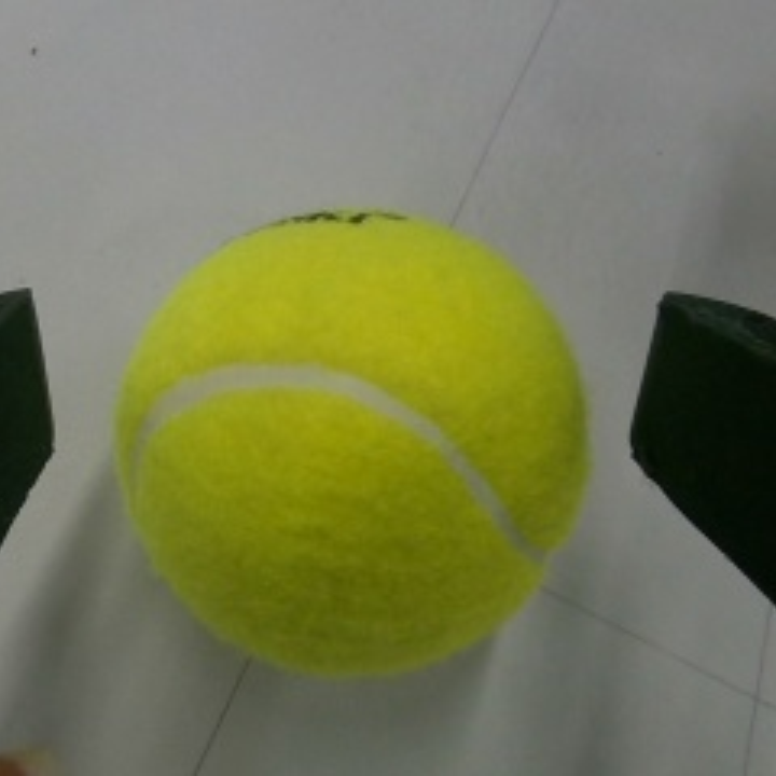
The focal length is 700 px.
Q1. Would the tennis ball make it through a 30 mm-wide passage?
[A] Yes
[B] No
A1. [B] No

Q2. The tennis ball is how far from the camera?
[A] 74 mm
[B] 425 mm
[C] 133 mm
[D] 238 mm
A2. [A] 74 mm

